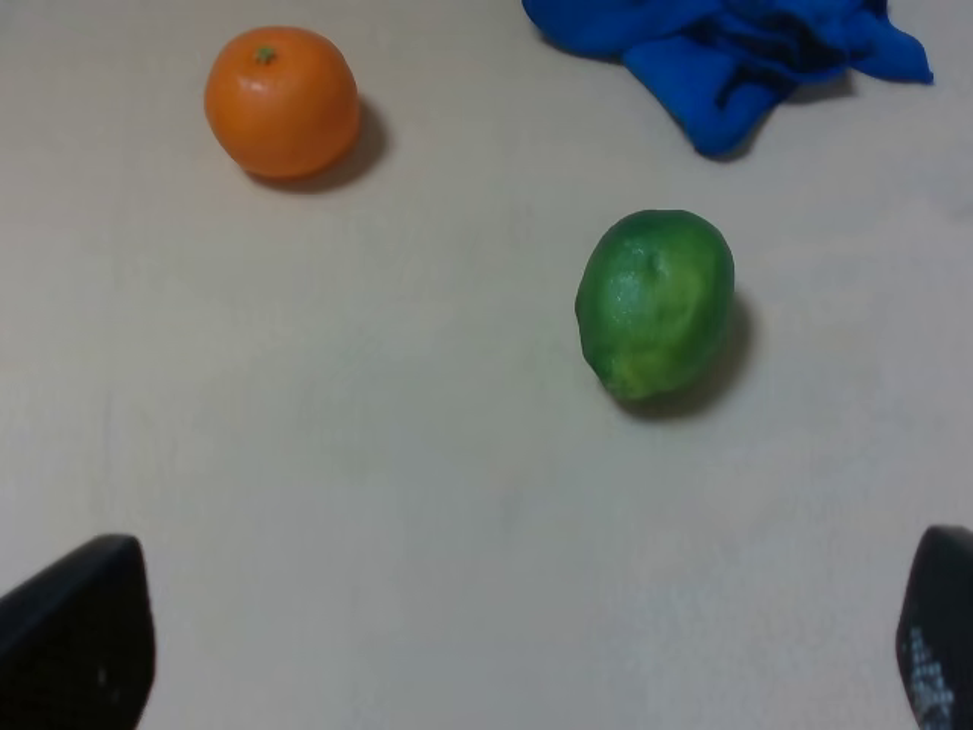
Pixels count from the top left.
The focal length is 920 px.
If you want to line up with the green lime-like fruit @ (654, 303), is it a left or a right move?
Right
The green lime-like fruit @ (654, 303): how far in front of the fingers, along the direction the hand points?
240 millimetres
